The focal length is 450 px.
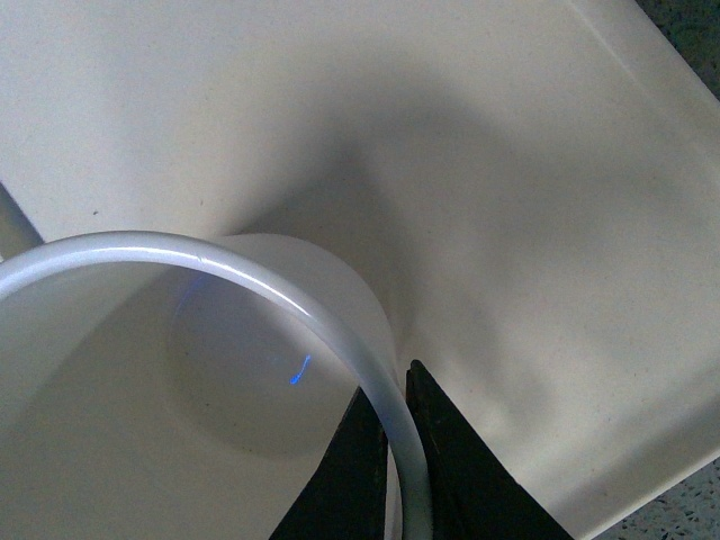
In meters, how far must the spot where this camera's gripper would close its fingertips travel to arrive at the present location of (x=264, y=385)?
0.071

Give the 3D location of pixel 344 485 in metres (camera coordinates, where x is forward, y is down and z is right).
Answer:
(0.064, 0.030, -0.002)

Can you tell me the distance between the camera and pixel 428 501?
70 millimetres

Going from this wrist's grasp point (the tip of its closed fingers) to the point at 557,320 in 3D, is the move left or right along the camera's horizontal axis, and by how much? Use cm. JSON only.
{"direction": "right", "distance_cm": 5.7}

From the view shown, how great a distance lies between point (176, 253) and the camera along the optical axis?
2.66 inches

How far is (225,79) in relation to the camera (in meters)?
0.152

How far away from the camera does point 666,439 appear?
0.477 feet

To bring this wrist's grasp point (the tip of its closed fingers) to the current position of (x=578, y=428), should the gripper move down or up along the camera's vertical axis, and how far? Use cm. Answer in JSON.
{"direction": "down", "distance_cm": 2.8}

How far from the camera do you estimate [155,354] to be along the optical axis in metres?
0.150

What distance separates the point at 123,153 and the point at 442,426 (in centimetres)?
14.1

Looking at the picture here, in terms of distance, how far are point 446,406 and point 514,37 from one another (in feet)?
0.412

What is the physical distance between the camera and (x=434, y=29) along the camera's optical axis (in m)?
0.148

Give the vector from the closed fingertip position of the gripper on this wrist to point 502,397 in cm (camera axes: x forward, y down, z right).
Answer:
(4.8, 1.8, 3.9)

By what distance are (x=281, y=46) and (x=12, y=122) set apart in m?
0.099

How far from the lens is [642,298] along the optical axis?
5.75 inches

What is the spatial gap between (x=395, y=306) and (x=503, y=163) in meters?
0.059

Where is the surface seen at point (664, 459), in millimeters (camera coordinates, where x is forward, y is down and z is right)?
(144, 60, 99)

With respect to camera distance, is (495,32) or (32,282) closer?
(32,282)

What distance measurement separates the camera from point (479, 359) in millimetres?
149

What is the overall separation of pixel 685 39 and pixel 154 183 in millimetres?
180

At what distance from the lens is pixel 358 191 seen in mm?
150

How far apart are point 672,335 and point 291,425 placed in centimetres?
13.1

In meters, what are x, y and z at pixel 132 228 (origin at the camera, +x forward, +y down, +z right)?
(0.154, -0.016, -0.079)
